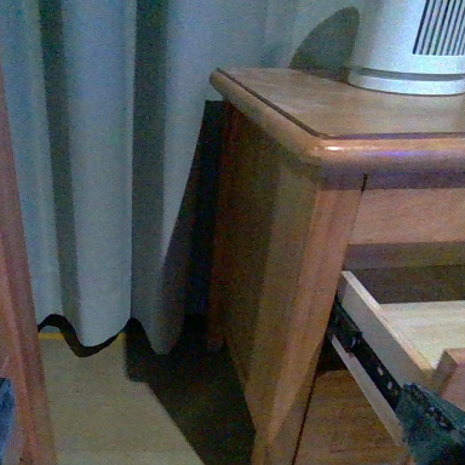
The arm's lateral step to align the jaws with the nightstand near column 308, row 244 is 11.3 centimetres right.
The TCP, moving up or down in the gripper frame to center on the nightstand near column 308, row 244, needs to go 9.1 centimetres down.
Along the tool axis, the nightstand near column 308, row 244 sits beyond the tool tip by 28.7 centimetres.
